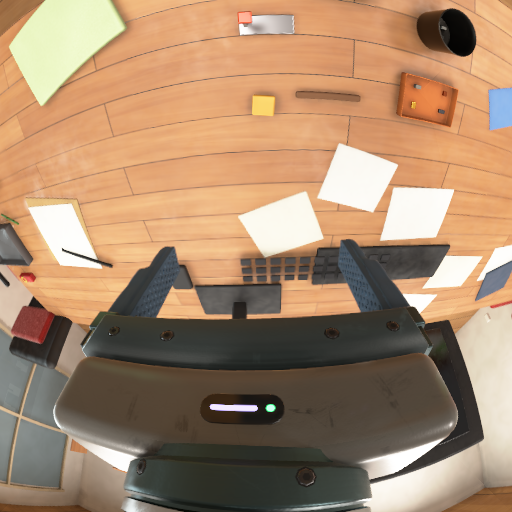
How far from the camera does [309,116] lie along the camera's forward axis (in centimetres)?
52.9

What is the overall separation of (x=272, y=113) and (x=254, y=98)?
56mm

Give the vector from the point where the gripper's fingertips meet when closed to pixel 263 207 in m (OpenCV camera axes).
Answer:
(0.021, -0.144, 0.561)

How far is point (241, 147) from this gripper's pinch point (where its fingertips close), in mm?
515

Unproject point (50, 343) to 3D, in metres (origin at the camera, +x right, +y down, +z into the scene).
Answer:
(-1.364, 0.581, 1.164)

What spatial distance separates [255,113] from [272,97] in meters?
0.06

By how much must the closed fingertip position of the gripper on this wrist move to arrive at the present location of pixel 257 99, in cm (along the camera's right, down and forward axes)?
(0.2, -35.8, 32.3)

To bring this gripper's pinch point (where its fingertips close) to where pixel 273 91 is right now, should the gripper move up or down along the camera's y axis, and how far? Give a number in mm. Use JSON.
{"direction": "up", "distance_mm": 385}

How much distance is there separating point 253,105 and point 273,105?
0.152 feet

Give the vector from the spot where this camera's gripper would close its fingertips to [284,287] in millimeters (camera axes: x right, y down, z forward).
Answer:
(116, 130, 841)

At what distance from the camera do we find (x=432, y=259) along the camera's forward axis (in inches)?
33.62

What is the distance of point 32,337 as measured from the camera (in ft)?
3.75

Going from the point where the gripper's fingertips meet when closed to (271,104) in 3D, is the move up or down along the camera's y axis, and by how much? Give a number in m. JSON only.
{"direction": "up", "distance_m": 0.349}

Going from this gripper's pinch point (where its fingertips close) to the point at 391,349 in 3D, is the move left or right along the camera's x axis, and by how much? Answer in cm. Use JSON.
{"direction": "right", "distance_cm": 3.8}

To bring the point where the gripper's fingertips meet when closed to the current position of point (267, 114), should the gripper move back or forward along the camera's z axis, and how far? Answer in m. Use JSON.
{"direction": "forward", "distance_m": 0.349}

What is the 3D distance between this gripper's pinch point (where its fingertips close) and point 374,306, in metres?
0.09

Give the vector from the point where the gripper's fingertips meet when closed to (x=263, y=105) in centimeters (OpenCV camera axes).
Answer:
(1.6, -34.7, 33.3)

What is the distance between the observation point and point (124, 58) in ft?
1.31

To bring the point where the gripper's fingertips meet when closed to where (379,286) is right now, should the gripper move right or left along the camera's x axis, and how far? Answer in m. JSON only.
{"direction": "right", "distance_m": 0.058}

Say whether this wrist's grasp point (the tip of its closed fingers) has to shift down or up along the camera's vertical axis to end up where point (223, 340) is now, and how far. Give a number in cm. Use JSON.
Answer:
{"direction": "down", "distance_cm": 2.5}
